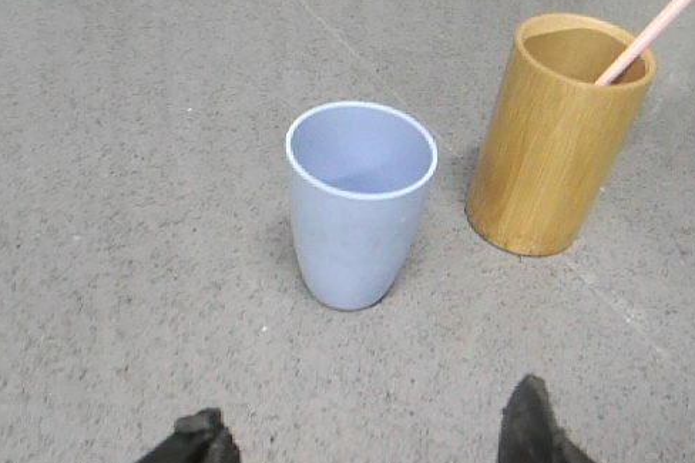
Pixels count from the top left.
Can you estimate how long the cup at (x=358, y=201) is (centimetres)?
Answer:
12.0 centimeters.
10 centimeters of clearance, enough for the cup at (x=358, y=201)? True or false?
Answer:
True.
Depth reading at the cup at (x=358, y=201) (centimetres)?
Answer:
33.6 centimeters.
what's the real distance the cup at (x=358, y=201) to the stick at (x=643, y=37)
(in centimetres)
Answer:
20.2 centimeters.
